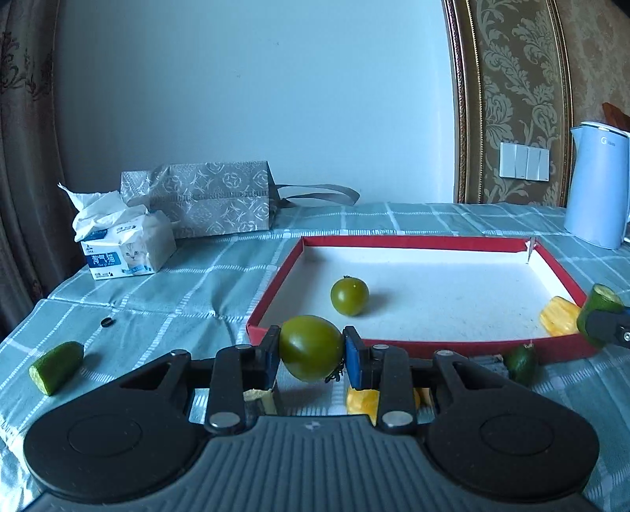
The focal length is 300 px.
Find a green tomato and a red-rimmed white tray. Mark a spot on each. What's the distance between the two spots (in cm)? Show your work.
Green tomato: pixel (310, 347), depth ≈ 12.5 cm
Red-rimmed white tray: pixel (414, 242), depth ≈ 34.9 cm
Offset in the image plane ≈ 14.0 cm
Depth offset = 34.9 − 12.5 = 22.4 cm
Total distance = √(offset in the image plane² + depth offset²) = √(14.0² + 22.4²) = 26.4 cm
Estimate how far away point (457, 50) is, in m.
0.479
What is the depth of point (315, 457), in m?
0.049
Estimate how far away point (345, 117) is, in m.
0.666
